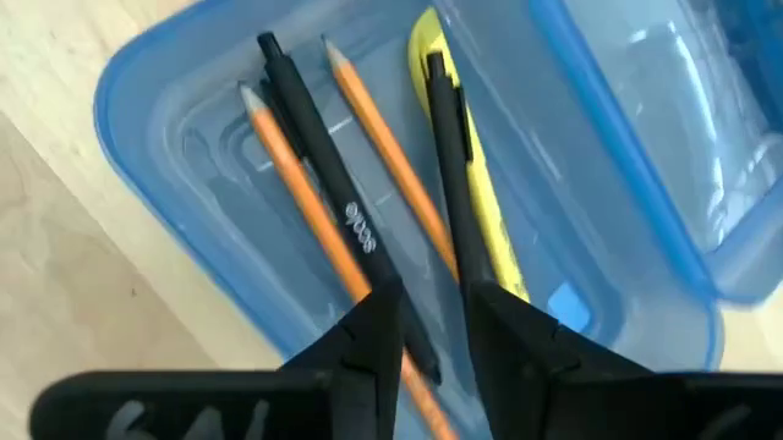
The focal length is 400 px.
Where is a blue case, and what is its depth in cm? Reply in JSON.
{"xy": [186, 153], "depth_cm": 13.3}
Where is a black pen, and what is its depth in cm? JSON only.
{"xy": [291, 95], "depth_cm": 13.5}
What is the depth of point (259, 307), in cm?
14.3
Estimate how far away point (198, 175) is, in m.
0.134
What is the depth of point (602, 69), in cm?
18.4
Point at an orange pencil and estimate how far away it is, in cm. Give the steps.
Pixel: (351, 86)
Edge pixels: (324, 39), (455, 261)
Apparent size = √((455 − 324)² + (261 − 39)²) = 258 px
Real size ≈ 9.7 cm
Depth = focal length × real size ÷ apparent size = 400 × 9.7 ÷ 258 = 15.0 cm
